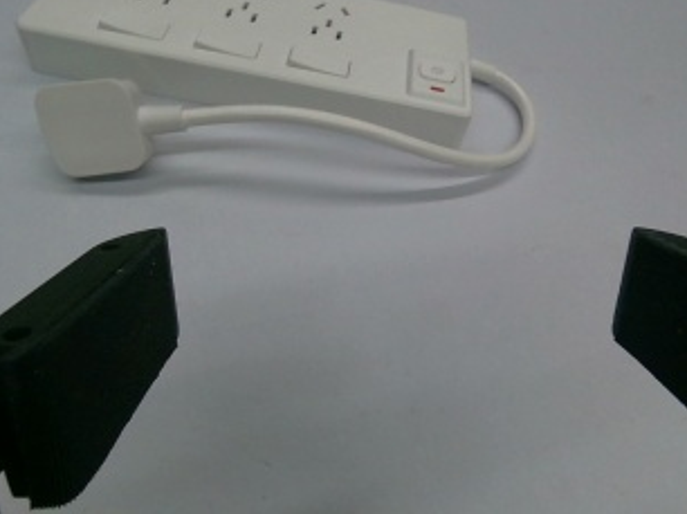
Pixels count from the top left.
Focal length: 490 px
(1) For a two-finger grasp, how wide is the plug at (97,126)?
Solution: Probably around 36 millimetres.
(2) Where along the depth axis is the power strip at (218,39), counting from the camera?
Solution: It's 230 millimetres away.
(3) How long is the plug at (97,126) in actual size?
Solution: I'd guess 52 millimetres.
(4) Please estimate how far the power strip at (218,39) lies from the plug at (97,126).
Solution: That's roughly 75 millimetres.
